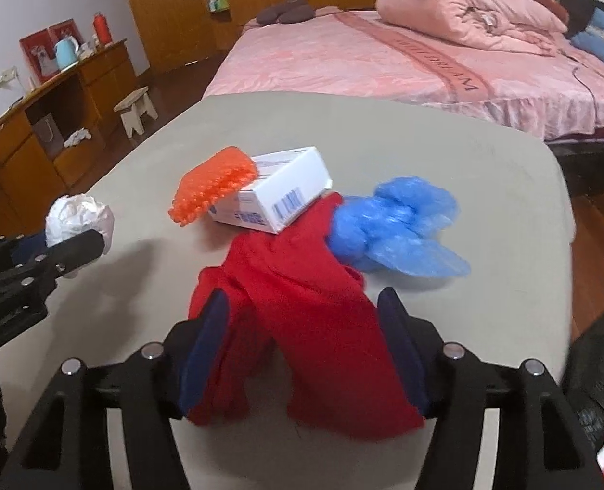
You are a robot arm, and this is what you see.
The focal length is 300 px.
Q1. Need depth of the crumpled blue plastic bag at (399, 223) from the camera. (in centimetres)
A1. The camera is 15.9cm from the crumpled blue plastic bag at (399, 223).

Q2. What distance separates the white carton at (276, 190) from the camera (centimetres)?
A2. Looks like 17.2cm.

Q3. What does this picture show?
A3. Black gripper jaws reach over a pale table holding a cloth, a small carton, a bumpy orange item and a crumpled plastic bag, with a pink-covered bed behind it.

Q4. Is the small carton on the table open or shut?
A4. Shut

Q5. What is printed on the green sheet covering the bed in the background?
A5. The sheet on the bed is pink, not green, and it has a darker band with lettering on it.

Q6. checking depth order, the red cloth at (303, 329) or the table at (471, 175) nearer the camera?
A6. The red cloth sits closer.

